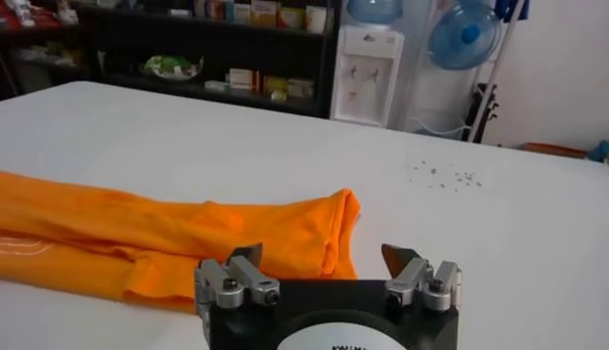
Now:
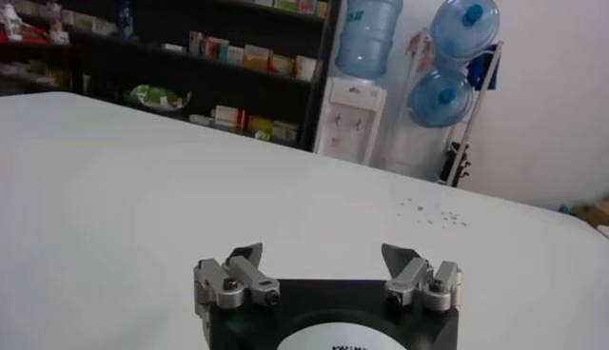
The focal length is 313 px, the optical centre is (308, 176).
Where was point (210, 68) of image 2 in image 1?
[219, 30]
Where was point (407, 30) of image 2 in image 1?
out of view
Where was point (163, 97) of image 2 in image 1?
[176, 66]
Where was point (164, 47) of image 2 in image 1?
[170, 13]
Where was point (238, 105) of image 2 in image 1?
[251, 66]
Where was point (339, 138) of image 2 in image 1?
[356, 91]
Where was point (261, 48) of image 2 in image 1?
[268, 3]
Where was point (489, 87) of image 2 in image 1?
[520, 17]
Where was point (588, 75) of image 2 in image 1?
out of view
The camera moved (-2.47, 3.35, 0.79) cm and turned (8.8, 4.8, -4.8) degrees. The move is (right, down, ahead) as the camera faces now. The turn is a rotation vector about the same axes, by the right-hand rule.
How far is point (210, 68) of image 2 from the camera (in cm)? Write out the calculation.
Match in image 1: (219, 30)
Lens distortion: small
With the camera's turn undone = (219, 30) rotated by (-8.8, -4.8, 4.8) degrees = (206, 75)
Parallax in y = 75 - 68 = 7 px, too small to triangulate
Estimated depth ≈ 195.9 cm
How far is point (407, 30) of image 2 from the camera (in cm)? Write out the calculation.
Match in image 1: out of view, so can't triangulate
Estimated depth ≈ 170.6 cm
